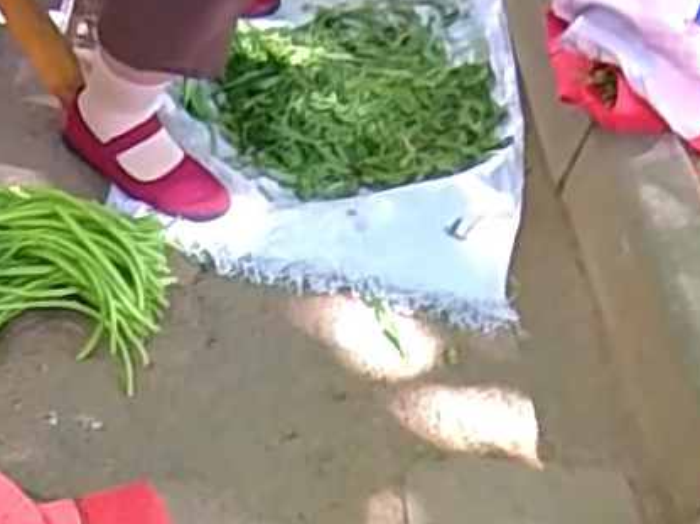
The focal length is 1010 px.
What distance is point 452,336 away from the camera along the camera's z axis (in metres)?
1.08

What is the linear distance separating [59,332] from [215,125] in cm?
34.0

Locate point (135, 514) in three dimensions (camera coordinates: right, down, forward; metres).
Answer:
(-0.082, 0.097, 0.380)

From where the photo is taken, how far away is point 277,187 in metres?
1.13

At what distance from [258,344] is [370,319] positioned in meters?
0.12

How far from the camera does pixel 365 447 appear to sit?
96.9cm

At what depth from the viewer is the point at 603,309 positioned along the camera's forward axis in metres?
1.15

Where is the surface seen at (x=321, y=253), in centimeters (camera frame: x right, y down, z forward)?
(-3.3, -0.9, 109.5)

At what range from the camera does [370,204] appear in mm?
1151

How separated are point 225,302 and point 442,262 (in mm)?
246

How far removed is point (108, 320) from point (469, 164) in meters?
0.51

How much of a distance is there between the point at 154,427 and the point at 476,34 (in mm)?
747

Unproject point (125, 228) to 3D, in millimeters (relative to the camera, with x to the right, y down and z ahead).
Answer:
(-219, -33, 963)

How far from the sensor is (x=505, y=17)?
1.42 m

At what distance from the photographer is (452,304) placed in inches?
43.06

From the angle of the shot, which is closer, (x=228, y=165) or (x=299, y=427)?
(x=299, y=427)

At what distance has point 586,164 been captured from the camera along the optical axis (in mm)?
1211

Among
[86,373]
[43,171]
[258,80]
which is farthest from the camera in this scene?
[258,80]

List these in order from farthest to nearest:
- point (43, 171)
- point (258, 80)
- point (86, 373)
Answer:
point (258, 80)
point (43, 171)
point (86, 373)

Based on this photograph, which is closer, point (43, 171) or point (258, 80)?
point (43, 171)

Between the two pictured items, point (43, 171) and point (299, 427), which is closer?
point (299, 427)

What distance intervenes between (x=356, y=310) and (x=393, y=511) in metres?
0.22

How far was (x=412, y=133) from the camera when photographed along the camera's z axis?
4.044 ft
